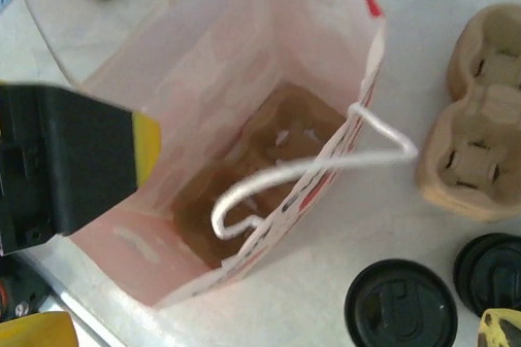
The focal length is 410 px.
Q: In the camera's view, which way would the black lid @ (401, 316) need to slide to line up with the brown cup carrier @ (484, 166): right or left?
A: right
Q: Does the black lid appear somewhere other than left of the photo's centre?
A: yes
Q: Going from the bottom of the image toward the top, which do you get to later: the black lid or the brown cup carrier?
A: the brown cup carrier
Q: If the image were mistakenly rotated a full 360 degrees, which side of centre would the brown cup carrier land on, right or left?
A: right
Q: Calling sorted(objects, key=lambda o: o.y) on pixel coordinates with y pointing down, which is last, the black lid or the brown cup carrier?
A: the black lid
